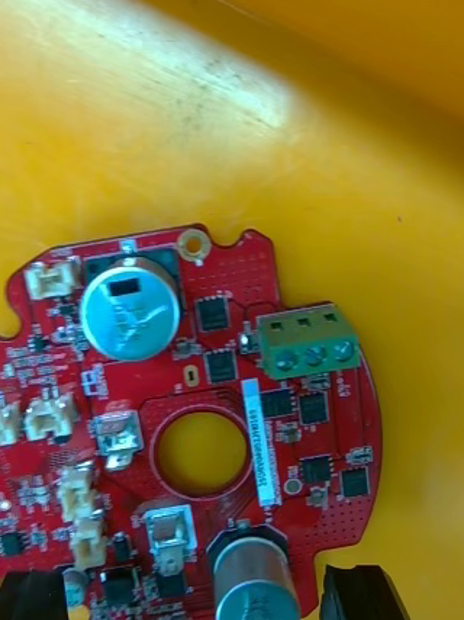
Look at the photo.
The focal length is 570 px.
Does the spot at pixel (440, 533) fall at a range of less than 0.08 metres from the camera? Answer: Nope
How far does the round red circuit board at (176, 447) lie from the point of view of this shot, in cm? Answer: Estimated at 12.1 centimetres.
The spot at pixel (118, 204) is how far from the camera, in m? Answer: About 0.115 metres from the camera.
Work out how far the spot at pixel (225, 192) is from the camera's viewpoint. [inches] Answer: 4.5 inches or so.
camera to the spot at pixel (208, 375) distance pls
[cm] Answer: 11.4 centimetres or so.
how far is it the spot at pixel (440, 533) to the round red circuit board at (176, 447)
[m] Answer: roughly 0.061 metres
